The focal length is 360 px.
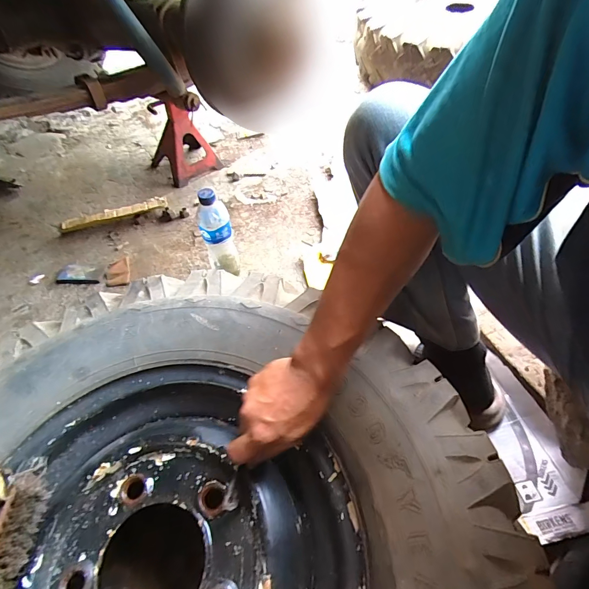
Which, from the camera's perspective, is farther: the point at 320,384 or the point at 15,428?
the point at 15,428

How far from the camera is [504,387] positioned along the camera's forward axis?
611 millimetres

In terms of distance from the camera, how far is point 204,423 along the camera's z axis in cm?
48.2

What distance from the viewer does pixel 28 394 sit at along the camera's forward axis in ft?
1.506

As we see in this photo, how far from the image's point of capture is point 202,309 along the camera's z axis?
52.3 centimetres

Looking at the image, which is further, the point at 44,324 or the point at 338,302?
the point at 44,324

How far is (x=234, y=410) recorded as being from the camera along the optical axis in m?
0.501

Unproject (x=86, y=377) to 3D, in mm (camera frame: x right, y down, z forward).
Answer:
(-277, 110, 480)

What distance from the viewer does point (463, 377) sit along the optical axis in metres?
0.584

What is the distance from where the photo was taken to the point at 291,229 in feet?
3.092

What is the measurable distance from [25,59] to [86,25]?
0.479 meters

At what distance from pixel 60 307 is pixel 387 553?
788 millimetres

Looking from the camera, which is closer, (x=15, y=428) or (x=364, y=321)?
(x=364, y=321)

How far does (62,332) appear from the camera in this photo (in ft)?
1.684

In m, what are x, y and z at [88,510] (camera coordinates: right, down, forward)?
(-0.237, 0.249, 0.415)

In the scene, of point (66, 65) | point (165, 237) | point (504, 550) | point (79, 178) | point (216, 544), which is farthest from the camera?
point (66, 65)

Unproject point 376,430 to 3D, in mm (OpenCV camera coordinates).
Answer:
(93, 153, 406)

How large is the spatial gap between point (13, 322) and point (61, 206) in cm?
37.9

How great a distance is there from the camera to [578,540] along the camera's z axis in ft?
1.549

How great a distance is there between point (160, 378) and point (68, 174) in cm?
91.6

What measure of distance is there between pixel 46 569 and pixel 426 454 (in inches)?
16.36

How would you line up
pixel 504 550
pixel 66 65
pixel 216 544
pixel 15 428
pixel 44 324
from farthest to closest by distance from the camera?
pixel 66 65
pixel 44 324
pixel 15 428
pixel 216 544
pixel 504 550

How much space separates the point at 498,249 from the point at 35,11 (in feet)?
3.756
